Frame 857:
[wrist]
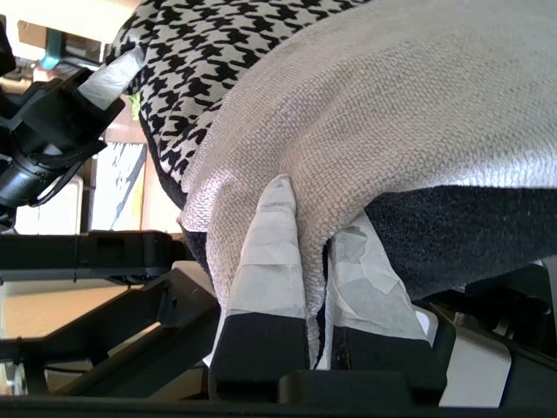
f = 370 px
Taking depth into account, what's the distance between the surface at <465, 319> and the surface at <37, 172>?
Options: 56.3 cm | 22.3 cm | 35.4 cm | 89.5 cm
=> 56.3 cm
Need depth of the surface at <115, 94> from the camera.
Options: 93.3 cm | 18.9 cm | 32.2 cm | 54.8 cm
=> 32.2 cm
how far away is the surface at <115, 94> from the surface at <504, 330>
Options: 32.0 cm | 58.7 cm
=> 58.7 cm
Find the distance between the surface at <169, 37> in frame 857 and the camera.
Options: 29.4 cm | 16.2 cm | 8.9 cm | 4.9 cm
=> 29.4 cm
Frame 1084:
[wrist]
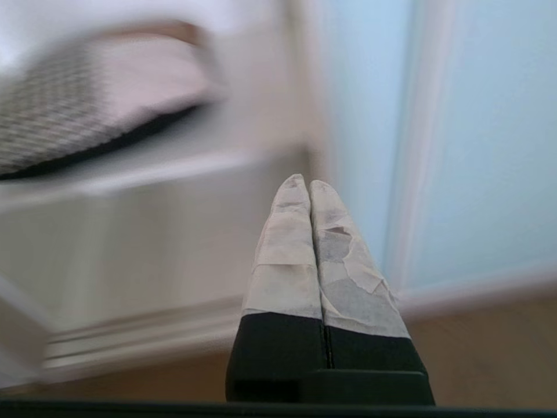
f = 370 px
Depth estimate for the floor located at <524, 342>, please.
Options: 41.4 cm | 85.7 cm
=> 85.7 cm
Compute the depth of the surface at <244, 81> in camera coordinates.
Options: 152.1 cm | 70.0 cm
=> 70.0 cm
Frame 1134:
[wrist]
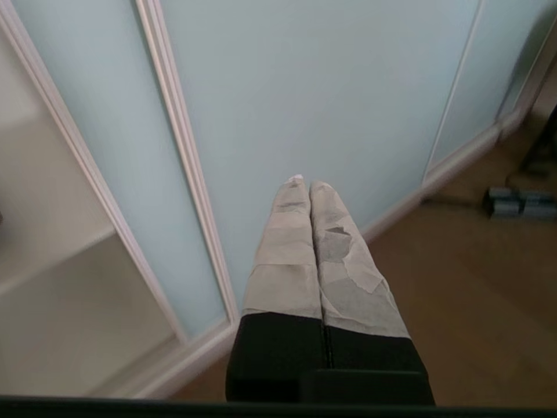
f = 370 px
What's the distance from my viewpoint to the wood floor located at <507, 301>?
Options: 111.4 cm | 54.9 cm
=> 111.4 cm
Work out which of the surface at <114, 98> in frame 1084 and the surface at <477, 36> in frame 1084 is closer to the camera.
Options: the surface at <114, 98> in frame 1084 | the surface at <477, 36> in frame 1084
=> the surface at <477, 36> in frame 1084
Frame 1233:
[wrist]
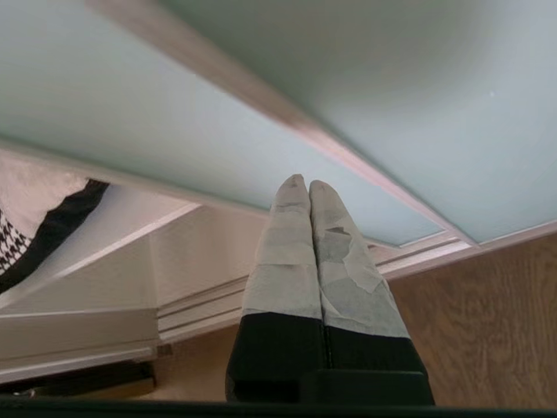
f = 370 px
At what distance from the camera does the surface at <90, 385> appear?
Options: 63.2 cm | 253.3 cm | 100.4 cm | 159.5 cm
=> 100.4 cm
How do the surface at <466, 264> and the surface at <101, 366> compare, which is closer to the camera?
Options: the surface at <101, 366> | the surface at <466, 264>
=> the surface at <466, 264>
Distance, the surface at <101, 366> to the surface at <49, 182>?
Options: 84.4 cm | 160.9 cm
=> 84.4 cm
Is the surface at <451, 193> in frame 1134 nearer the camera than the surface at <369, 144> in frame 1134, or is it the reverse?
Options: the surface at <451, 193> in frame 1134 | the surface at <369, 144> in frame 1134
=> the surface at <369, 144> in frame 1134
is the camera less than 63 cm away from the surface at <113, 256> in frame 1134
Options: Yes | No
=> No
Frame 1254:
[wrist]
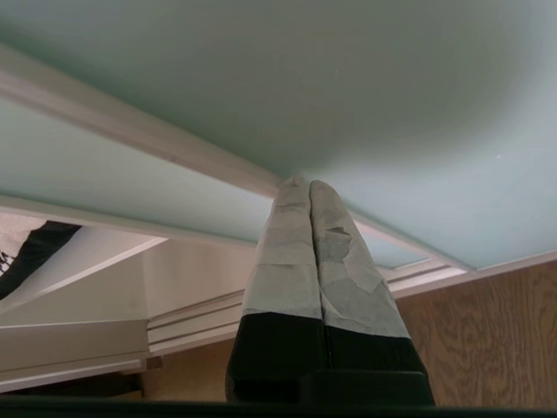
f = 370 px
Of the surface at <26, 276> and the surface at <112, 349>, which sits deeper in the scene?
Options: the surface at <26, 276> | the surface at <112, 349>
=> the surface at <112, 349>
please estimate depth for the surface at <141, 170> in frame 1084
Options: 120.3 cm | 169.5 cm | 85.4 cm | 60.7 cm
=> 60.7 cm
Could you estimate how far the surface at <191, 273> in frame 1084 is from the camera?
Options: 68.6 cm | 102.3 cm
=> 102.3 cm
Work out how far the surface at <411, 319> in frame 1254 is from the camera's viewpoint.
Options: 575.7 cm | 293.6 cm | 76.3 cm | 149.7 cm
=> 76.3 cm
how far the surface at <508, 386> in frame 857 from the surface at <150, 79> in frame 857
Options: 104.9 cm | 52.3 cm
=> 52.3 cm
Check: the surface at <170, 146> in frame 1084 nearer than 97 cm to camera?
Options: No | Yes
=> Yes
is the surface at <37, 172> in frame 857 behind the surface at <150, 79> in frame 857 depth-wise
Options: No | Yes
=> Yes
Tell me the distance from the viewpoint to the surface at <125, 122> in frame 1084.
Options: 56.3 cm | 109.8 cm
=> 56.3 cm
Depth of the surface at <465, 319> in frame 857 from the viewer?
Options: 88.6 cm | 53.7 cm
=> 53.7 cm
